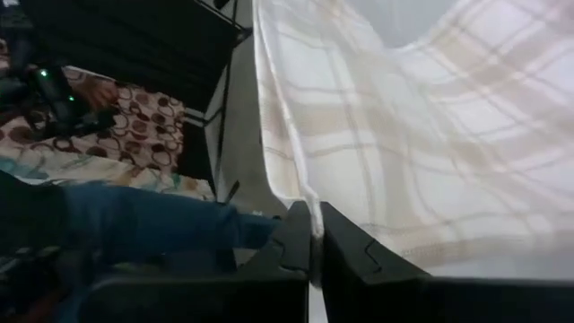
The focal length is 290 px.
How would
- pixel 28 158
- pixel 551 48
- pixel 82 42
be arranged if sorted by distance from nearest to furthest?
pixel 551 48 < pixel 28 158 < pixel 82 42

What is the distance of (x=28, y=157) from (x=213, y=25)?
59.17 inches

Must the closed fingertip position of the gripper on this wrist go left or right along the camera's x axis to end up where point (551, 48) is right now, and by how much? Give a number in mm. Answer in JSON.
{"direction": "right", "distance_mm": 189}

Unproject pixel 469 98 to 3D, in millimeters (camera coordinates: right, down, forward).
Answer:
(159, -56, 249)

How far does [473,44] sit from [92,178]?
1.807 meters

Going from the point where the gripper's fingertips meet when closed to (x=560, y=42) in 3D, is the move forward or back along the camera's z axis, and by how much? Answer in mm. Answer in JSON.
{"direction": "forward", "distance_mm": 105}

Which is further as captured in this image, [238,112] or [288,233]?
[238,112]

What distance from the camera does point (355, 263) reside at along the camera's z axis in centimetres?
6.3

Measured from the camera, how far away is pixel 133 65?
6.840 ft

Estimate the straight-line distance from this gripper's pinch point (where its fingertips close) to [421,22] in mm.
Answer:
287

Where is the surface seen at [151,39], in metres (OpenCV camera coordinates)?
(-0.968, -0.885, 2.055)

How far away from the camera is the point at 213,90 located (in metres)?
2.500

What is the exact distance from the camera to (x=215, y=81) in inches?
97.29

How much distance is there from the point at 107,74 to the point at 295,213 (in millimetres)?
2403

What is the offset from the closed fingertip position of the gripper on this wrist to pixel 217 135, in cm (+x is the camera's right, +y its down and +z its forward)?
(-57.7, -24.7, 226.7)

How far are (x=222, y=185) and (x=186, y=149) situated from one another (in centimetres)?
38.3

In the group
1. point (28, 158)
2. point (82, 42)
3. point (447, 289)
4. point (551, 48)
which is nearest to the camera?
point (447, 289)

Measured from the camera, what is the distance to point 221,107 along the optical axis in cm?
241.1

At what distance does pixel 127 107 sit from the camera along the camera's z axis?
2.036 m

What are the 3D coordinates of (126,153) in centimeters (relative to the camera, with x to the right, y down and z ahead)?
(-101.1, -5.8, 182.4)

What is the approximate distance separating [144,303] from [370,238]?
55 millimetres

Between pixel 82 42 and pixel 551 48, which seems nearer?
pixel 551 48

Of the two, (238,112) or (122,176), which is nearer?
(122,176)

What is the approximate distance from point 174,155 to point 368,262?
7.101 ft

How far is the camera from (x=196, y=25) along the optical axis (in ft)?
7.126

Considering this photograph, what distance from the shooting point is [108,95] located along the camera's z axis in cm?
198.4

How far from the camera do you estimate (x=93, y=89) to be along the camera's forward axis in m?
1.938
